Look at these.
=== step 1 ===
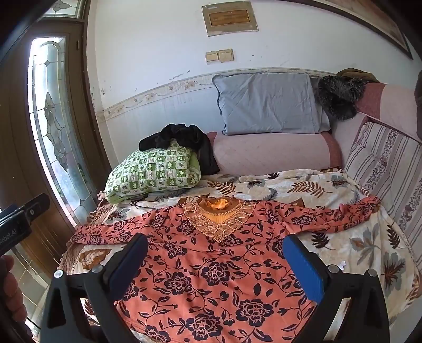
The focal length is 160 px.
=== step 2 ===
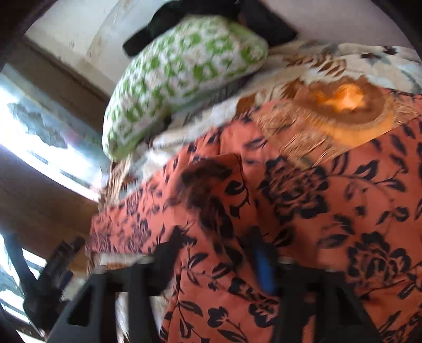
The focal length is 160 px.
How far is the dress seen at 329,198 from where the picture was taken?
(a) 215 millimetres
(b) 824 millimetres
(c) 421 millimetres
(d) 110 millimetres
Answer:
(d) 110 millimetres
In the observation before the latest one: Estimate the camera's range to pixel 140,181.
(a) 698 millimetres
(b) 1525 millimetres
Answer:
(a) 698 millimetres
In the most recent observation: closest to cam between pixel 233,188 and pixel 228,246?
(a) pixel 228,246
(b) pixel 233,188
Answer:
(a) pixel 228,246
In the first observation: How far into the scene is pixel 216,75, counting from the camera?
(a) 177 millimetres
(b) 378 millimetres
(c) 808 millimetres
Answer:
(c) 808 millimetres
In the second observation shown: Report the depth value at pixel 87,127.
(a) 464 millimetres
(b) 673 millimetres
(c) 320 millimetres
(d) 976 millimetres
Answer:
(b) 673 millimetres
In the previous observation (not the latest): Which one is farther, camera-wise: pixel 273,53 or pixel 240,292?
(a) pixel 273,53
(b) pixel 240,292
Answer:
(a) pixel 273,53
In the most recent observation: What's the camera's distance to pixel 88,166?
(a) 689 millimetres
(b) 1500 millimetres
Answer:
(a) 689 millimetres
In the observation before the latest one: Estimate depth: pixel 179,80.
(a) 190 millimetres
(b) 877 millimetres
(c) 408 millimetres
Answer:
(b) 877 millimetres
